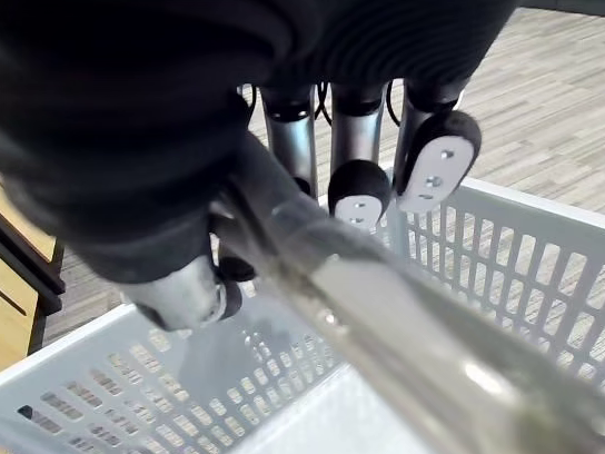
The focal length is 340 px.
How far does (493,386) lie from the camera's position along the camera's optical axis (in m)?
0.058

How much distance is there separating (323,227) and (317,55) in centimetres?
3.5

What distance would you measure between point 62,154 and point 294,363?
0.267 metres

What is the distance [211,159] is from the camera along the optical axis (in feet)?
0.216

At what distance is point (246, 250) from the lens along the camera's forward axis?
0.280ft

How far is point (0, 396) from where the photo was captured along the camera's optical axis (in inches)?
7.06

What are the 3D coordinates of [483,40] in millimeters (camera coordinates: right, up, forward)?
(36, 38, 71)

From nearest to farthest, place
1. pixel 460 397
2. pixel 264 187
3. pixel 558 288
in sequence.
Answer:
pixel 460 397 < pixel 264 187 < pixel 558 288

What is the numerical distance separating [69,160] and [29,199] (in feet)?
0.052

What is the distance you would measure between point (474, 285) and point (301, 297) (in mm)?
218

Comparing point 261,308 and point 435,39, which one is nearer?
point 435,39

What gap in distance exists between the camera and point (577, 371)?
0.212 m

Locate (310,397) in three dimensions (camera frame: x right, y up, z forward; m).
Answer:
(0.008, -0.164, 0.312)

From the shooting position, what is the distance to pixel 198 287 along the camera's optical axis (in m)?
0.092

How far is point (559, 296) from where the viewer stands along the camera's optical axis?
20.9 centimetres

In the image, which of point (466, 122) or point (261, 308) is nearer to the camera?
point (466, 122)

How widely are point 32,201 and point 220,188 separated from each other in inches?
1.39

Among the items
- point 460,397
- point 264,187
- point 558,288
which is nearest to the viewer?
point 460,397

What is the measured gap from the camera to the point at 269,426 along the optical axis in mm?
299

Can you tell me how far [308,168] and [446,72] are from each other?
4.6cm

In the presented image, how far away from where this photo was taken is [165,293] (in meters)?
0.086

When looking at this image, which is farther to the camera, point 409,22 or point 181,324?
point 181,324

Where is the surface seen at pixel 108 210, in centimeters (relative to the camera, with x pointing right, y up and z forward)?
(-3.7, 0.3, 6.3)
